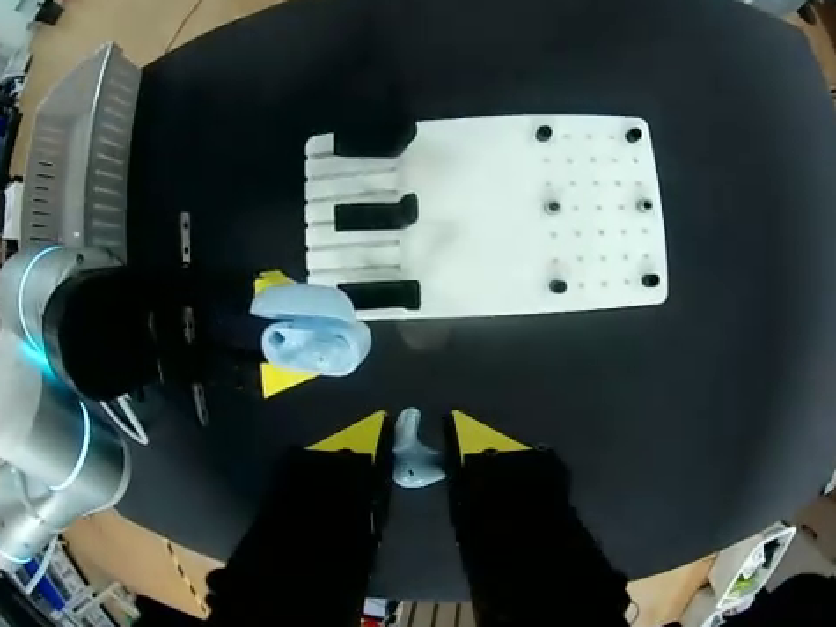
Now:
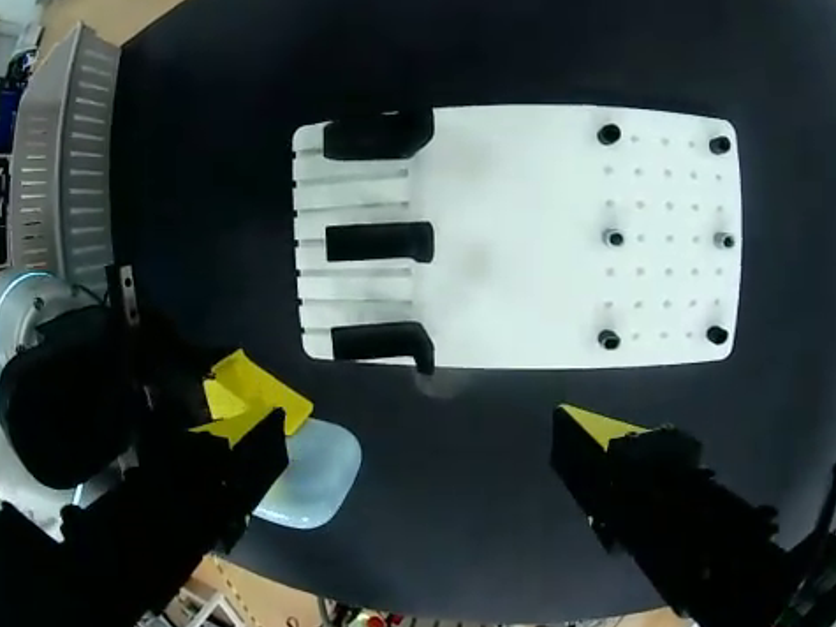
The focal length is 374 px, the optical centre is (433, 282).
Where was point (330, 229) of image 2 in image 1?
[338, 207]
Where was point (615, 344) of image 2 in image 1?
[563, 289]
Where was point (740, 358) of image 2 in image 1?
[676, 301]
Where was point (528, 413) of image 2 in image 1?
[499, 354]
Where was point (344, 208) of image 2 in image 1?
[346, 196]
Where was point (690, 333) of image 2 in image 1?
[627, 280]
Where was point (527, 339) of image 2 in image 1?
[492, 290]
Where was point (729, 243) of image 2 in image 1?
[648, 208]
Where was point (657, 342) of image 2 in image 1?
[599, 288]
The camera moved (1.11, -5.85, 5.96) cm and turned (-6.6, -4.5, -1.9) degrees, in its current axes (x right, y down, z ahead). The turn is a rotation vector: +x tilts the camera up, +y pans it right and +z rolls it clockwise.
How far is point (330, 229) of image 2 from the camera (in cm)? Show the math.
Same point in image 1: (338, 207)
Lens distortion: small
With the camera's turn undone = (338, 207) rotated by (6.6, 4.5, 1.9) degrees = (370, 160)
Parallax in y = 160 - 229 = -69 px
Pixels from centre = 160 - 282 = -122 px
Depth = (focal length * move down - pixels from centre * move ahead) / parallax = (374 * (-5.85) - (-122) * 5.96) / (-69) = (-2187.9 - (-727.12)) / (-69) = -1460.78 / (-69) = 21.2 cm
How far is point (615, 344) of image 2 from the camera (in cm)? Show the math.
Same point in image 1: (563, 289)
Lens distortion: too large to triangulate
Depth ~ 19.7 cm
